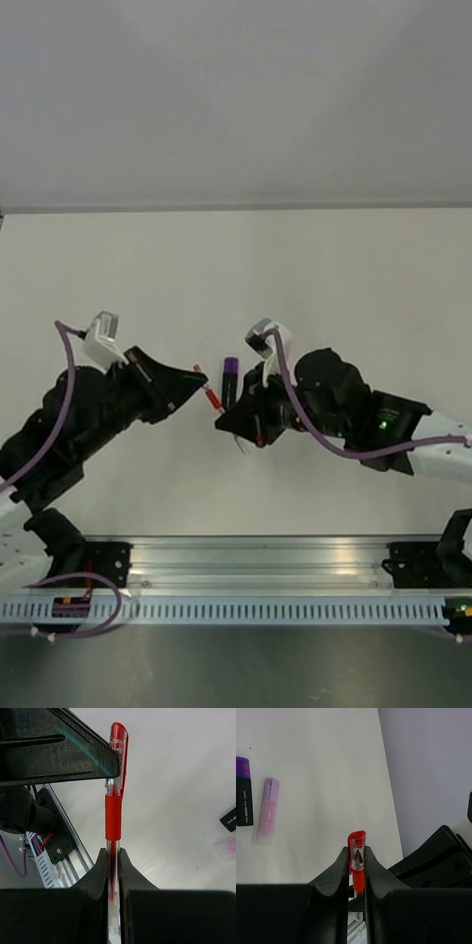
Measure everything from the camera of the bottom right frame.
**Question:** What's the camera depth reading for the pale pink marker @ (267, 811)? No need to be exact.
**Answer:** 0.32 m

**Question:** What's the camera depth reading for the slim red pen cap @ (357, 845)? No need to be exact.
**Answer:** 0.14 m

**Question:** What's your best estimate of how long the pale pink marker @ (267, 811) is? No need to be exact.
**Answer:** 0.11 m

